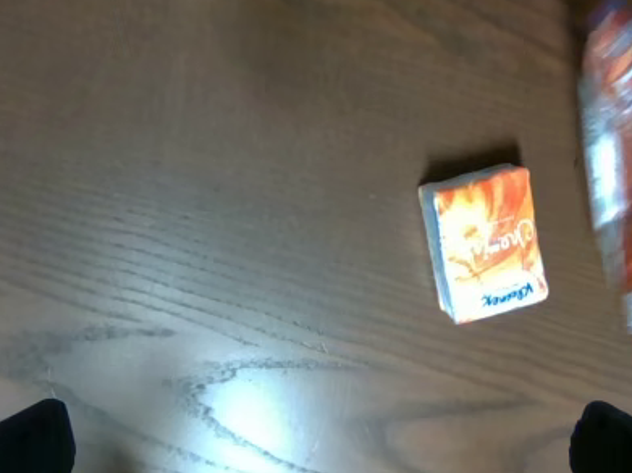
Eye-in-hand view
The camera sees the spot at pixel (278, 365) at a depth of 0.296 m.
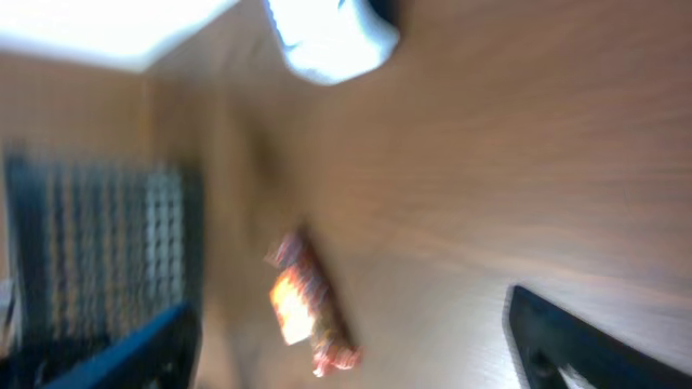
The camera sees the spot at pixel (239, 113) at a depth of 0.550 m.
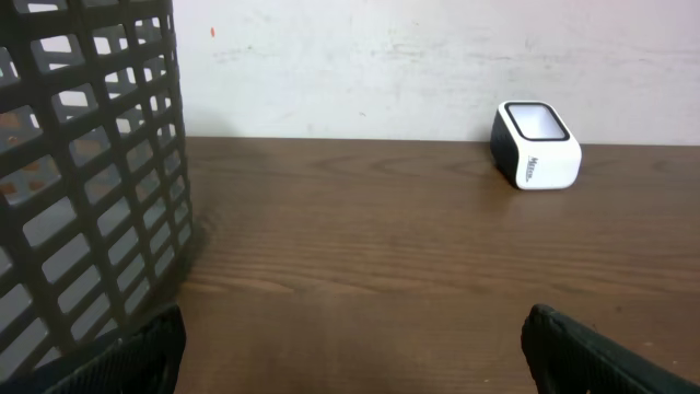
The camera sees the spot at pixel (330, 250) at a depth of 0.360 m.
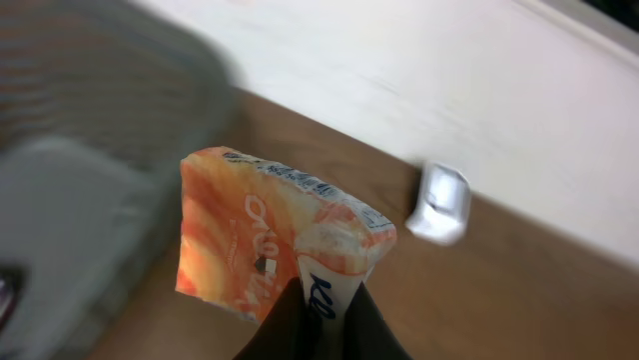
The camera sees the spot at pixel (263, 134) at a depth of 0.606 m.
